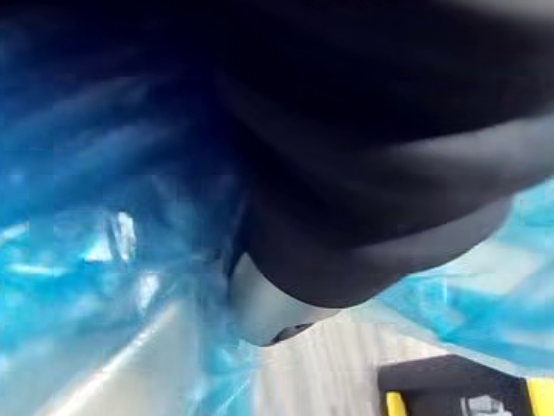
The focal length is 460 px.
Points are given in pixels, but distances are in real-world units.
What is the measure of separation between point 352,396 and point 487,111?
1283mm

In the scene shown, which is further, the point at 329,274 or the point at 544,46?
the point at 329,274

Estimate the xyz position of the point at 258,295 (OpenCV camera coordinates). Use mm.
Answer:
(-4, 19, 101)

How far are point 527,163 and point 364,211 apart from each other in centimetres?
2.5

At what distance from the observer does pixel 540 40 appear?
0.193 feet

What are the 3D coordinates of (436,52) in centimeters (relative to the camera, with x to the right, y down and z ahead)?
(2.0, -2.0, 6.7)

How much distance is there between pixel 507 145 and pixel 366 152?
0.070 feet

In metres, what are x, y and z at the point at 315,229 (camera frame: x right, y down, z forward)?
(0.006, 0.003, 0.073)

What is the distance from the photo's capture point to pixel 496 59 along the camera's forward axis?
68mm

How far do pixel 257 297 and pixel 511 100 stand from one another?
5.8 centimetres

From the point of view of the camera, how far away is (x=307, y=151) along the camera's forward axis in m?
0.068

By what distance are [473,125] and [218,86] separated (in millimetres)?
40

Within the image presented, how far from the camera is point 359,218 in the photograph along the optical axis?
0.072 metres

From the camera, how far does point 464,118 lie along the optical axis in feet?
0.236

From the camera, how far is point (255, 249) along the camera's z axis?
86 millimetres

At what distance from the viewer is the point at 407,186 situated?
75 mm

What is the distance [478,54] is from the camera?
0.074 meters

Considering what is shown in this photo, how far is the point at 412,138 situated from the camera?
0.237 feet

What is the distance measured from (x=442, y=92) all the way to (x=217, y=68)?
0.034m
